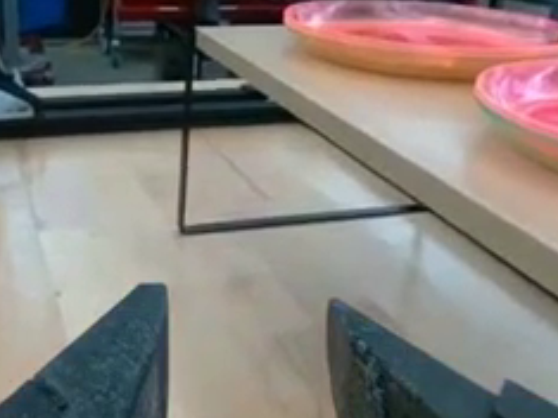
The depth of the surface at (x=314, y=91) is 14.0 inches.
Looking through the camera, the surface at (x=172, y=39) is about 121.6 inches away.
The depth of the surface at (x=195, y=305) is 17.9 inches.
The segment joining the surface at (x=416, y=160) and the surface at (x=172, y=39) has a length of 115.6 inches.
